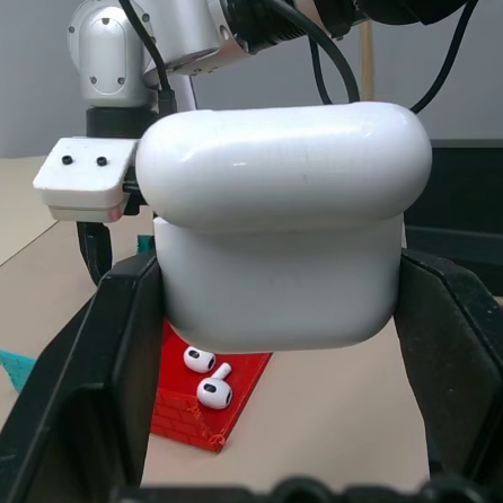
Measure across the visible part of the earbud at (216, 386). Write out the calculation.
Real size ≈ 1.6 cm
Endpoints: (199, 386), (229, 386)
Size in the image = 229 − 199 = 30 px
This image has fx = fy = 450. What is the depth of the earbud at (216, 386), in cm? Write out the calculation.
Depth = focal length × real size / size in the image = 450 × 1.6 / 30 = 24.0 cm
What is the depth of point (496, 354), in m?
0.06
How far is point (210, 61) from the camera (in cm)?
29.1
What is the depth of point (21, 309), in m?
0.35
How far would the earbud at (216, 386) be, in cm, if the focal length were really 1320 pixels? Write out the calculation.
Depth = focal length × real size / size in the image = 1320 × 1.6 / 30 = 70.4 cm
